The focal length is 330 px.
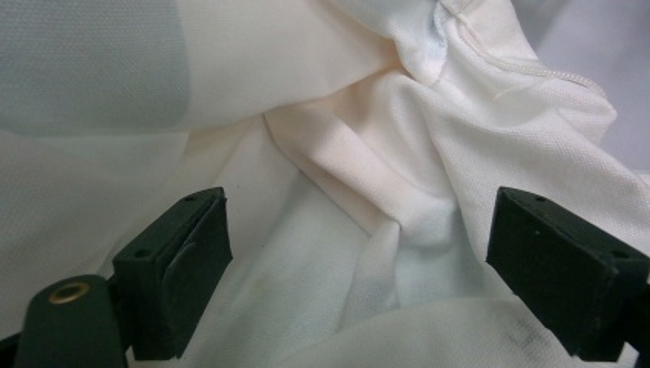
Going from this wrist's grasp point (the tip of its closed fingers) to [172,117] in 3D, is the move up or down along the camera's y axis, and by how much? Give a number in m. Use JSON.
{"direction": "up", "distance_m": 0.030}

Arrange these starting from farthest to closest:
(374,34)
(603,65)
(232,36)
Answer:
(603,65) → (374,34) → (232,36)

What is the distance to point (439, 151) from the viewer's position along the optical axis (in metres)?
0.143

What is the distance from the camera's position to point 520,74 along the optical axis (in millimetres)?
151

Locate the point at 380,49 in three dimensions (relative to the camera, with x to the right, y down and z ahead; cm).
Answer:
(2.8, -6.8, 16.8)

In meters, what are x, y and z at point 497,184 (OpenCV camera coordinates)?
(0.068, 0.000, 0.132)

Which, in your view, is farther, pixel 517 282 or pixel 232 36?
pixel 232 36

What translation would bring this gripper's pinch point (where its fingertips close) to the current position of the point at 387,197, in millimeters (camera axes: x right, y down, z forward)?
(17, -2, 29)

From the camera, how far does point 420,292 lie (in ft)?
0.541

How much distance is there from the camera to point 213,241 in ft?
0.295

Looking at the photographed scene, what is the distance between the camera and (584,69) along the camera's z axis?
0.862 feet

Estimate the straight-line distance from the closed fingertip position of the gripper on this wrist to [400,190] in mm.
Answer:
38

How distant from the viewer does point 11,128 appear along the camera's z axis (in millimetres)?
87

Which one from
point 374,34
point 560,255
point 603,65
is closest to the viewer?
point 560,255

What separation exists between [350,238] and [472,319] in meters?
0.074

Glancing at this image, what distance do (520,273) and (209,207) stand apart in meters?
0.079

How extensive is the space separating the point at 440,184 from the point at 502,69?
0.209ft

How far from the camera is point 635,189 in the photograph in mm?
108

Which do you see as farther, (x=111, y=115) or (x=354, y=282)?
(x=354, y=282)

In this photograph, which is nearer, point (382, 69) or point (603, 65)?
point (382, 69)

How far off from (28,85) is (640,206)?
18.2 centimetres

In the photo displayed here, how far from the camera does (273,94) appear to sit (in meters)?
0.141

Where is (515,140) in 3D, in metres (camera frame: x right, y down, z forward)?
(0.071, -0.016, 0.123)

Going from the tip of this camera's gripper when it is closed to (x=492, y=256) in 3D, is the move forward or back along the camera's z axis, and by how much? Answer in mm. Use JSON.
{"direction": "back", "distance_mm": 27}

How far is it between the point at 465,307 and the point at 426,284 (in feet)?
0.192

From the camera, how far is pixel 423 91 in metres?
0.150

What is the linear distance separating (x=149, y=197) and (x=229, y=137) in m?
0.076
